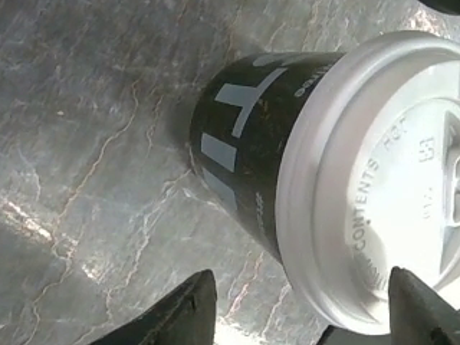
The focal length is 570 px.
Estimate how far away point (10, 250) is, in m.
0.201
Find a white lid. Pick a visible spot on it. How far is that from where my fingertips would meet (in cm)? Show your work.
Where the fingertips would meet: pixel (300, 282), depth ≈ 14.9 cm
White lid: pixel (408, 145), depth ≈ 14.9 cm
Ahead = object depth - fingertip depth = 14.9 - 14.9 = 0.0 cm
Right of the fingertips ≈ 2.9 cm
Down from the fingertips ≈ -3.6 cm
Straight-line distance = √(ahead² + right² + down²) = √(0.0² + 2.9² + (-3.6)²) = 4.6 cm
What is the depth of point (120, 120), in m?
0.209
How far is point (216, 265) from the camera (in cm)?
25.5
